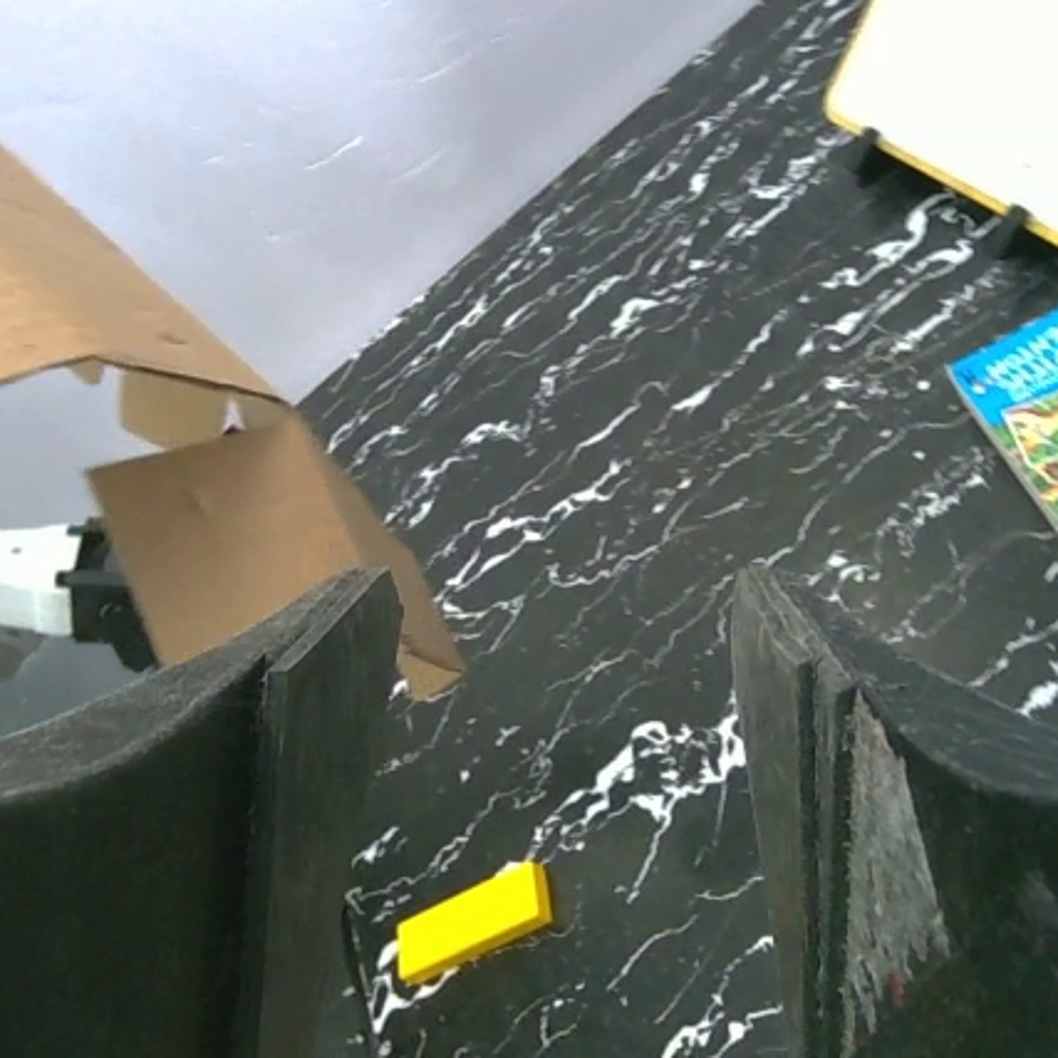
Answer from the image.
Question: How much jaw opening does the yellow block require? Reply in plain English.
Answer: From the image, the width of the yellow block is estimated at 3.2 cm.

